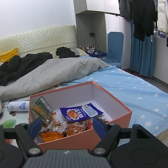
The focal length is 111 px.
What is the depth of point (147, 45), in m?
1.649
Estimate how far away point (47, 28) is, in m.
1.790
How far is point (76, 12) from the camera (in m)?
1.726
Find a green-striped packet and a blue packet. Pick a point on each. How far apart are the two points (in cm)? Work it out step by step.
Green-striped packet: pixel (41, 108), depth: about 50.5 cm
Blue packet: pixel (80, 112), depth: about 49.5 cm
Difference in the image plane: about 18.4 cm
Depth difference = 50.5 - 49.5 = 1.0 cm
Distance = sqrt(difference in the image plane^2 + depth difference^2) = sqrt(18.4^2 + 1.0^2) = 18.4 cm
